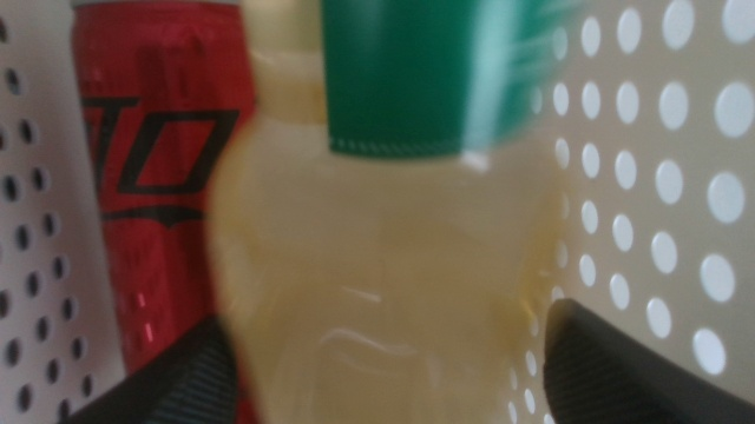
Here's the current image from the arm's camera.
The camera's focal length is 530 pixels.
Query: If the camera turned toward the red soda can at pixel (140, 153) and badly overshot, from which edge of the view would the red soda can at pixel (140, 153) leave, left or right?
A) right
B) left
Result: A
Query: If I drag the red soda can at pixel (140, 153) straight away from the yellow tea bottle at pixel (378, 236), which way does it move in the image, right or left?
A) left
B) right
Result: A
